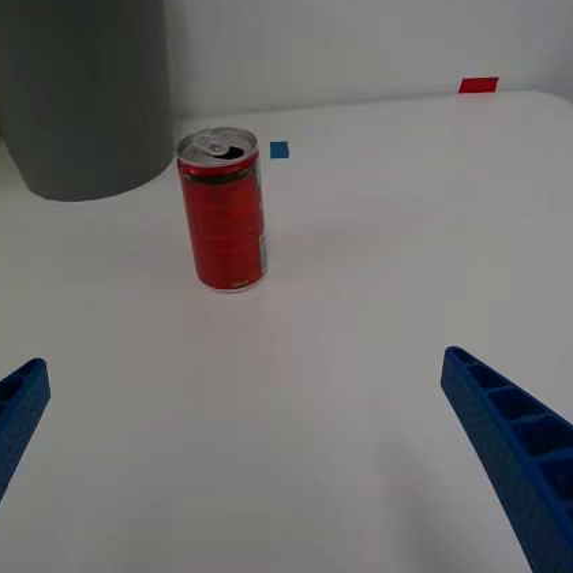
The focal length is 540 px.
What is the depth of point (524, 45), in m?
0.61
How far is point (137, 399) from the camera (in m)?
0.30
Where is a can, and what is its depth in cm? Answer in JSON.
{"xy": [223, 210], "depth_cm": 33.2}
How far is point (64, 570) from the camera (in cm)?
22.8
